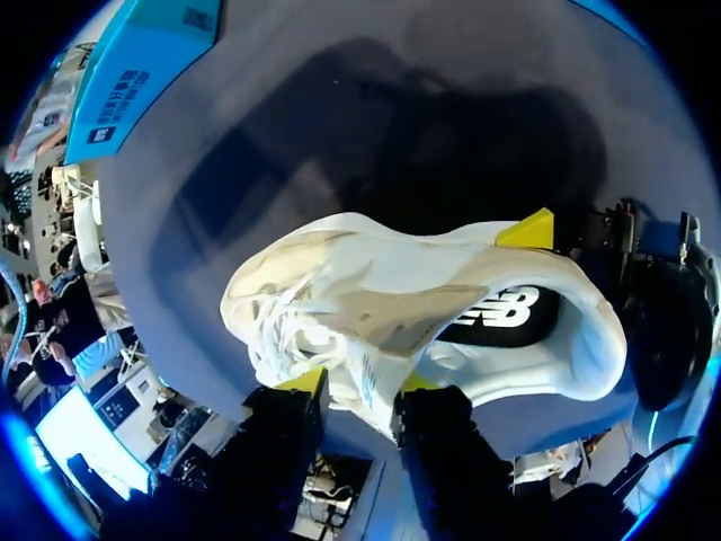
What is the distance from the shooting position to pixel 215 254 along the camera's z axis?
0.781 feet

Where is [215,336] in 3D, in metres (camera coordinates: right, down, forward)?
(-0.210, 0.088, 0.297)

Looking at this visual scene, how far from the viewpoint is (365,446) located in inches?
11.96

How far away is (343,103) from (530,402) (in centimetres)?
36.3

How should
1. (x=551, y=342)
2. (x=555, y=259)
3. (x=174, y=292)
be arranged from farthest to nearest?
(x=174, y=292) > (x=551, y=342) > (x=555, y=259)

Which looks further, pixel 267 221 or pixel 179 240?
pixel 179 240

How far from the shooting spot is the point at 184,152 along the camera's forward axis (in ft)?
0.659

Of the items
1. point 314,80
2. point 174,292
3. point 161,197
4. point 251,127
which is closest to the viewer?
point 314,80

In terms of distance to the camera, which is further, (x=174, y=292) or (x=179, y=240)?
(x=174, y=292)

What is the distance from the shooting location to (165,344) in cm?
39.9

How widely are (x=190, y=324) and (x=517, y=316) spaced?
1.389 ft

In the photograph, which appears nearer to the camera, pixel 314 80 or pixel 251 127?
pixel 314 80

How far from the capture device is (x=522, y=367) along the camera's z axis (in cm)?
11.0

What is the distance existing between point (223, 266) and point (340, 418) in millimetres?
249

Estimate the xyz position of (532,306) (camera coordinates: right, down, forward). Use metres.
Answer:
(0.116, 0.020, 0.128)

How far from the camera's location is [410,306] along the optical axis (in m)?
0.088

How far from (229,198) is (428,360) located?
0.230 m

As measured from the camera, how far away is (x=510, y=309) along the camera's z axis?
13.3 centimetres

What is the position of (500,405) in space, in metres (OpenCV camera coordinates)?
(0.165, 0.150, 0.211)

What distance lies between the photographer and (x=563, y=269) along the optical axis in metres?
0.081

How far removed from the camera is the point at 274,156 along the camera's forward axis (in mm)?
178

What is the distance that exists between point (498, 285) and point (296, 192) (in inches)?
6.54

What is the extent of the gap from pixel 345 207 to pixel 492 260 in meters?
0.121
